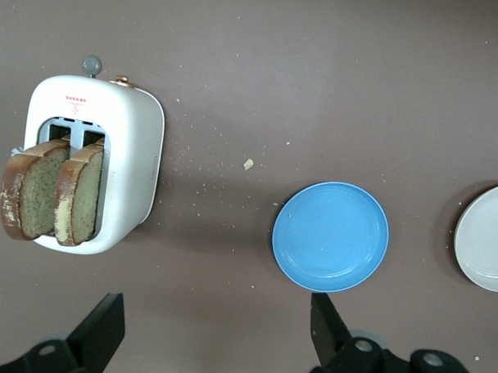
How far must the arm move sideways so the gripper is aligned with the toaster seen at (91, 109)? Answer: Left by 6.3 in
Should the gripper go up or down in the onboard camera view so it's aimed squarely at the slice seen at (27, 195)? Answer: Up
Give me the side offset to the slice seen at (27, 195), measured from the fingertips. Answer: Left by 8.2 in
Looking at the wrist camera feed, what's the up/down separation between the toaster seen at (91, 109) and the gripper's pointing line? Answer: Up by 5.0 in
Which way should the end effector shift to line up with the blue plate seen at (331, 229), left or right? Answer: Right
